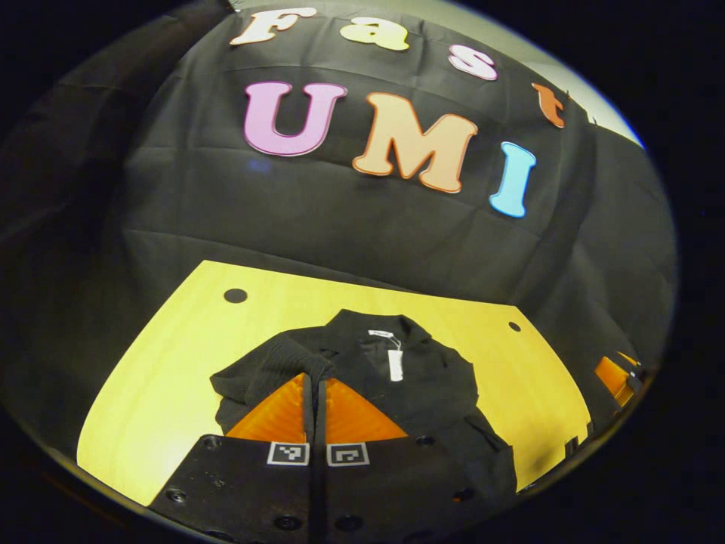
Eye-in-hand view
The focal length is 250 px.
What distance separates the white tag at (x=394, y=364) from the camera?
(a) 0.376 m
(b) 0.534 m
(a)
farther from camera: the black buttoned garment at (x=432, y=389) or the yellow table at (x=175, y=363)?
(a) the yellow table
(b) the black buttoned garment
(b)
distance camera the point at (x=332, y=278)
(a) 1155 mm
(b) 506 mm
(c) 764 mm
(c)
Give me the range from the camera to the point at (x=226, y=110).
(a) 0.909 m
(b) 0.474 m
(b)
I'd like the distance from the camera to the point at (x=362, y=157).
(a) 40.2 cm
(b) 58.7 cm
(b)
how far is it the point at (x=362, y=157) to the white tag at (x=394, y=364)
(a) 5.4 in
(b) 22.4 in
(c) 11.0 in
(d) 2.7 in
(b)
